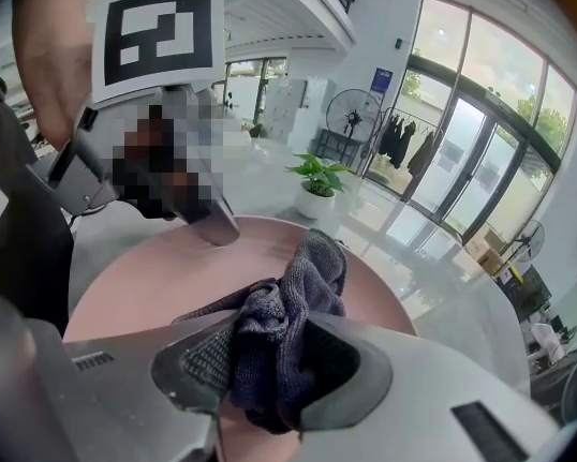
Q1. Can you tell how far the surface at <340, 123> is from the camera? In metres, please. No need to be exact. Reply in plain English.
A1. It's about 2.8 m away.

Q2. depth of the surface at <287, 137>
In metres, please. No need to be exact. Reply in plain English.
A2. Roughly 3.1 m from the viewpoint.

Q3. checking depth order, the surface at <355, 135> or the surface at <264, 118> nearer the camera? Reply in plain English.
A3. I'd say the surface at <355, 135>.

